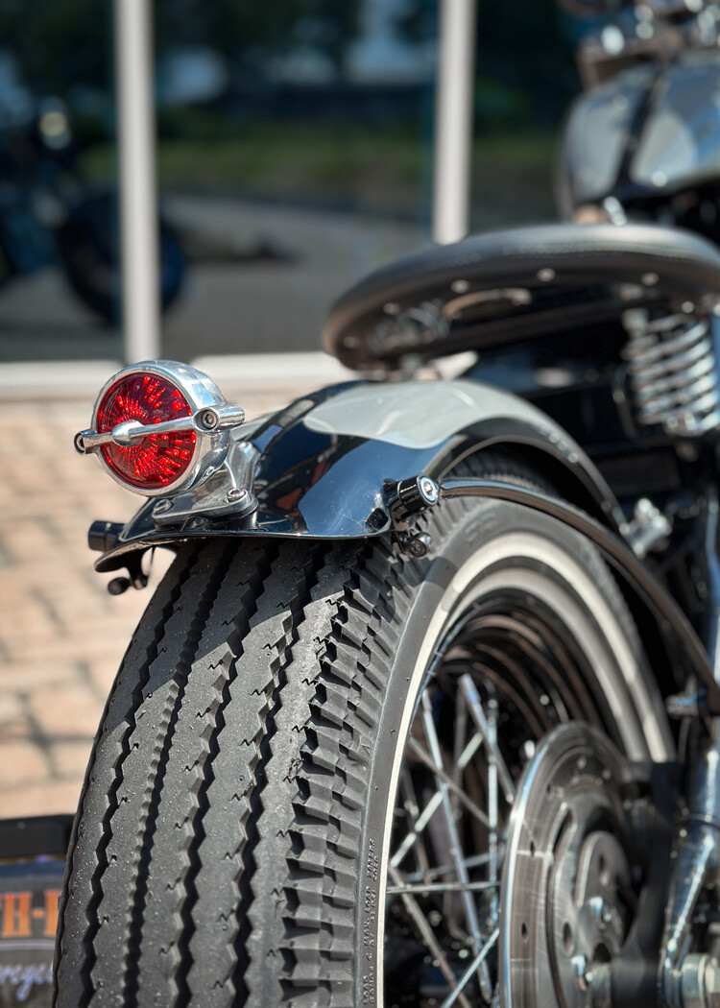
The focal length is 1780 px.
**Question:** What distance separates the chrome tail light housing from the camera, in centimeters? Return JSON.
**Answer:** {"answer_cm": 100}

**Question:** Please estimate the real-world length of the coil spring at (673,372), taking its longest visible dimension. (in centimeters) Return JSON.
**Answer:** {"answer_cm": 11}

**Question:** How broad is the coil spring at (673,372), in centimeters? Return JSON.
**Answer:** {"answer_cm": 7}

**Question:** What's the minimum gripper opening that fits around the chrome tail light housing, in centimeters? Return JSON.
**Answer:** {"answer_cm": 9}

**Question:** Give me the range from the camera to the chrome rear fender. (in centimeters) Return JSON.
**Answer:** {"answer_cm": 109}

